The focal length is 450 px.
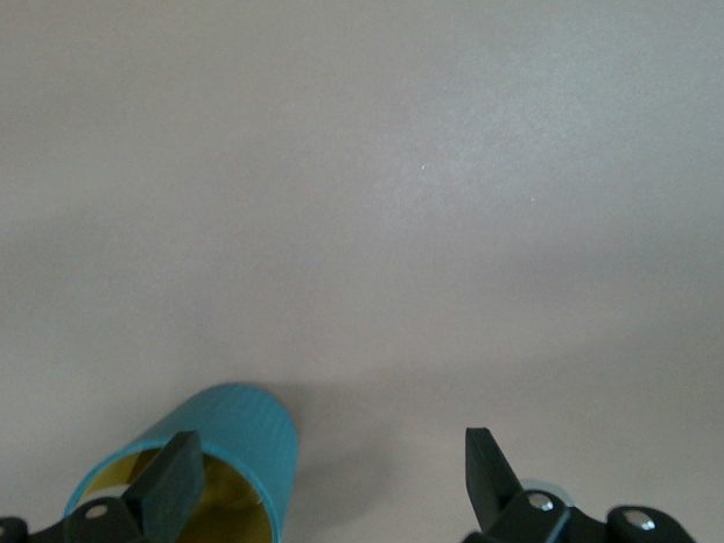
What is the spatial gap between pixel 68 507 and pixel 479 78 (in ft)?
0.998

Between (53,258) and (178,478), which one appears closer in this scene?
(178,478)

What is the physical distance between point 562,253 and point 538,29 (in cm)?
13.4

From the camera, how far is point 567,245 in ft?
0.871

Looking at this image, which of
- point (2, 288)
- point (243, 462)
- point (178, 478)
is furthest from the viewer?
point (2, 288)

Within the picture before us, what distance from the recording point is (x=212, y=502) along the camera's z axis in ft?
0.845

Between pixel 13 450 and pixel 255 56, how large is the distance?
0.876ft

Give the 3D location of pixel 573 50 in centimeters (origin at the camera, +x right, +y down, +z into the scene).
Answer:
(12.5, -13.1, 26.6)

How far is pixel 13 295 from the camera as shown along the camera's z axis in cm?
25.8

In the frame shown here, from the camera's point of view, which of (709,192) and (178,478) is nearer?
(178,478)

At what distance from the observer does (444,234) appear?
264 millimetres

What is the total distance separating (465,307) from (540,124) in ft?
0.384

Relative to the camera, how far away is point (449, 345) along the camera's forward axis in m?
0.264

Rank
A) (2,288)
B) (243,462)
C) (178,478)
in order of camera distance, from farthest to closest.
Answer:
1. (2,288)
2. (243,462)
3. (178,478)

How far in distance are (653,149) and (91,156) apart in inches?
13.00

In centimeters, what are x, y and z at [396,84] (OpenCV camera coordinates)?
(2.0, -10.9, 26.3)

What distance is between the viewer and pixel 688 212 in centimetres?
26.7

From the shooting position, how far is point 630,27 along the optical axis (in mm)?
267

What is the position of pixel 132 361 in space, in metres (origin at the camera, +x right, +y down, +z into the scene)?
(-0.133, 0.052, 0.259)

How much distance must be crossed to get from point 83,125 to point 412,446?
0.267 metres

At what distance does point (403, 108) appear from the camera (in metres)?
0.263

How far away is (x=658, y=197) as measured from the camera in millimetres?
267
